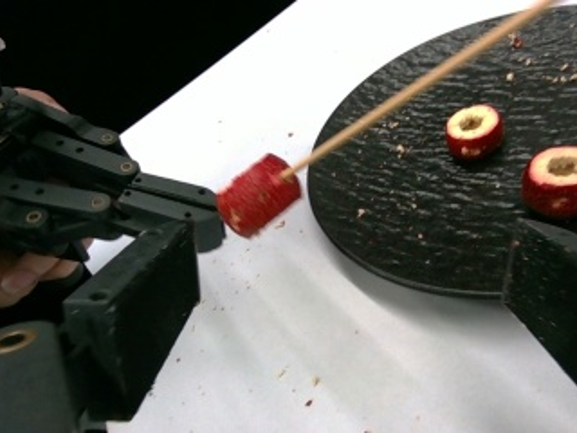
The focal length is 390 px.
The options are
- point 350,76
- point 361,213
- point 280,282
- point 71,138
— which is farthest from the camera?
point 350,76

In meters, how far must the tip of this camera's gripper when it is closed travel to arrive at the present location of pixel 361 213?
0.098

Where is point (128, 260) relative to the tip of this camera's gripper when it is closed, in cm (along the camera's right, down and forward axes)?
(-4.9, 0.2, -3.2)

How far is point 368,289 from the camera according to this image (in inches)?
7.68

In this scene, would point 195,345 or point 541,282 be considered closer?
point 541,282

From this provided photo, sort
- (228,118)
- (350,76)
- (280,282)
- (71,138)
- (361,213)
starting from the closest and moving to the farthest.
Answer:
(71,138)
(361,213)
(280,282)
(350,76)
(228,118)

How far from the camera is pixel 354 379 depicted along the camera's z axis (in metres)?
0.169

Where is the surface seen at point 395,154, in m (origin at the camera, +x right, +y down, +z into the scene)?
(0.065, -0.038, 0.233)

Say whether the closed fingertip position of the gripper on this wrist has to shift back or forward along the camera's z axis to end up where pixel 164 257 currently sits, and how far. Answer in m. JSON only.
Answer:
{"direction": "back", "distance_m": 0.029}

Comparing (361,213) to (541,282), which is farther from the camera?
(361,213)

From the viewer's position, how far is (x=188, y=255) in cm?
9.5

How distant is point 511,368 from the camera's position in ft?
0.466

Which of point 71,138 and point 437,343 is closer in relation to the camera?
point 437,343

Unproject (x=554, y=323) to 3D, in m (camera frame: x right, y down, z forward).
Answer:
(0.055, 0.022, 0.077)

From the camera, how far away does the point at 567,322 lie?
7.3cm

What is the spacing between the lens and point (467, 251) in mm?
164

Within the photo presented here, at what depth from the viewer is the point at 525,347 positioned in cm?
14.4

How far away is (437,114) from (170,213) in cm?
17.3

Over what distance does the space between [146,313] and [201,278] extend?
19.1cm

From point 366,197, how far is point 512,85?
4.41 inches

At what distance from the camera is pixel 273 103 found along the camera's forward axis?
1.234 ft

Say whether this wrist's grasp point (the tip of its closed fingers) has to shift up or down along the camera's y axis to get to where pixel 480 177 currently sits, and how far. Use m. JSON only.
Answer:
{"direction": "up", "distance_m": 0.026}

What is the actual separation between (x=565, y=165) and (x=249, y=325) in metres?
0.172

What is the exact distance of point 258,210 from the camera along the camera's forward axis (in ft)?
0.433

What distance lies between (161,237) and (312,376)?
122 mm

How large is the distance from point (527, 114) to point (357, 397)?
173mm

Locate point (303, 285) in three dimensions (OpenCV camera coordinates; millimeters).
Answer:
(9, 38, 217)
